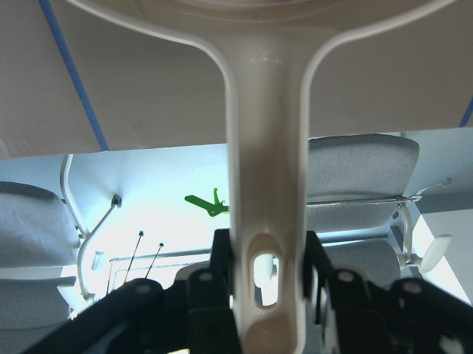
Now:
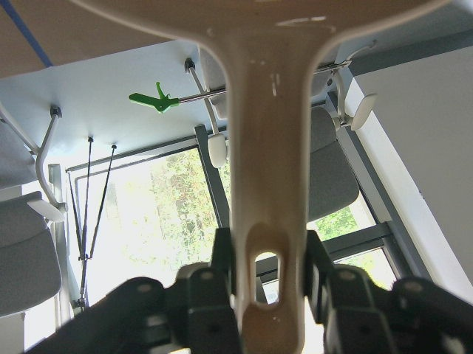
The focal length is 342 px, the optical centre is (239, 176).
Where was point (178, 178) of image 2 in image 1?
hidden
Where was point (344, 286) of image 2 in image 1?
on the gripper
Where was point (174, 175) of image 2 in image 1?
hidden
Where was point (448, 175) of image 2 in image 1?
out of view
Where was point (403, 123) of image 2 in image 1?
out of view
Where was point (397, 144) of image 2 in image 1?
out of view
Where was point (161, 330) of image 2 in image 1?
on the gripper
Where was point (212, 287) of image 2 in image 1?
on the gripper
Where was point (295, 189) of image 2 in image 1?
moved
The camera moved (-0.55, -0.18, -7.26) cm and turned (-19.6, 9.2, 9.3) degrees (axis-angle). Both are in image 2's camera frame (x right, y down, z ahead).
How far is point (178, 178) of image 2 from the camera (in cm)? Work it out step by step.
Same point in image 1: hidden, so can't triangulate
Depth ≈ 205.9 cm
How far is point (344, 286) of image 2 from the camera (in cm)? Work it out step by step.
Same point in image 1: it moves with the camera, so can't triangulate
Depth ≈ 10.6 cm
